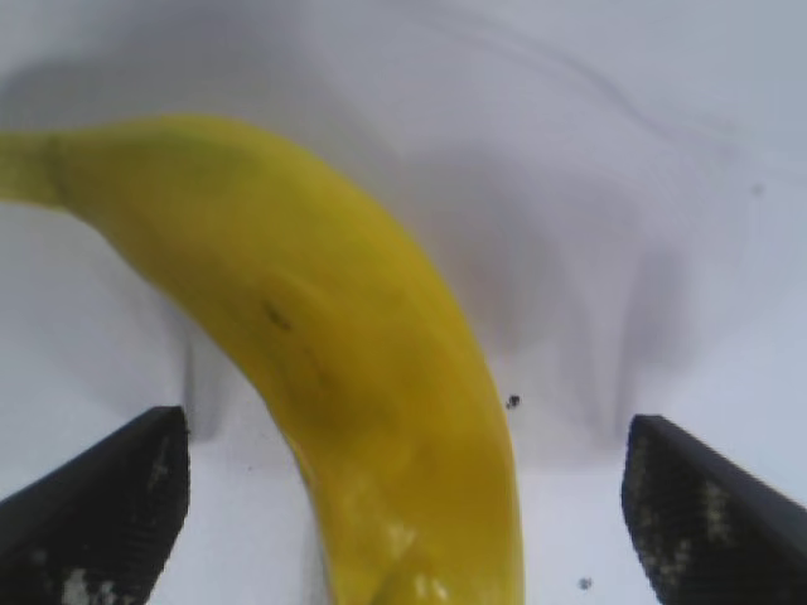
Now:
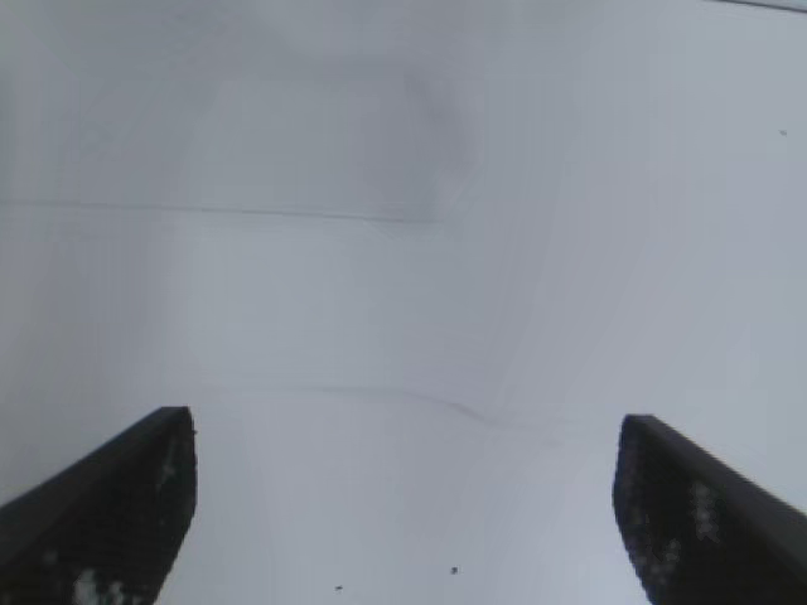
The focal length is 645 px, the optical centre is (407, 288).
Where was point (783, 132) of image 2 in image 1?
out of view
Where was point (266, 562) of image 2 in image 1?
[118, 297]
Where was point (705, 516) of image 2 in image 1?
on the gripper
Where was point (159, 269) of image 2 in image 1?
out of view
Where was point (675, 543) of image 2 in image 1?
on the gripper
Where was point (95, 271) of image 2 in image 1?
out of view
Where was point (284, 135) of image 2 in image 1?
out of view
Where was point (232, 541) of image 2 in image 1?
[50, 239]
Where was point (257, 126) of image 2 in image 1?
out of view
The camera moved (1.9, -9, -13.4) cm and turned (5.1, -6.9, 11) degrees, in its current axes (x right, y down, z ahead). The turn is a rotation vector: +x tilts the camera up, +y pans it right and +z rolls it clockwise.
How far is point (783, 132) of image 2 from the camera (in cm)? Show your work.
Same point in image 1: out of view, so can't triangulate
Depth by eye ~ 25.5 cm
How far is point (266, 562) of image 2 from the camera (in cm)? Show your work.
Same point in image 1: (118, 297)
Lens distortion: small
With the camera's turn undone = (118, 297) rotated by (-5.1, 6.9, -11) degrees = (217, 399)
Disparity in y = 399 - 562 = -163 px
Pixels from centre = 399 - 288 = 111 px
Depth = (focal length * move down - pixels from centre * move ahead) / disparity = (645 * (-9) - 111 * (-13.4)) / (-163) = (-5805 - (-1487.4)) / (-163) = -4317.6 / (-163) = 26.5 cm
